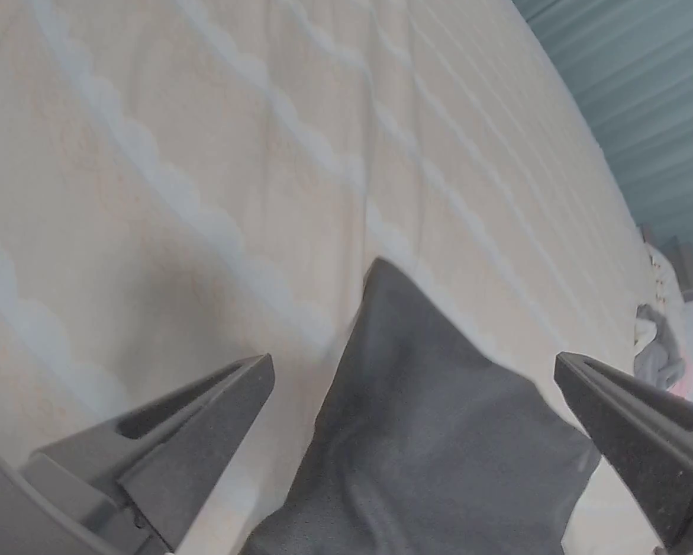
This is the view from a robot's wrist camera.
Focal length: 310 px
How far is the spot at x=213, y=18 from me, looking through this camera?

About 5.3 inches from the camera.

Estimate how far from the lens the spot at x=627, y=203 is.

Depth: 46.4 inches.

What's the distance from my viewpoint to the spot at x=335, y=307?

Roughly 6.1 inches from the viewpoint.

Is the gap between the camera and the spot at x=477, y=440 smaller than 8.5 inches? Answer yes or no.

yes

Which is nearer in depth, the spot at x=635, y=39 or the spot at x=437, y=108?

Pretty sure it's the spot at x=437, y=108.

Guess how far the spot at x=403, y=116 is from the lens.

I'd say 8.2 inches.

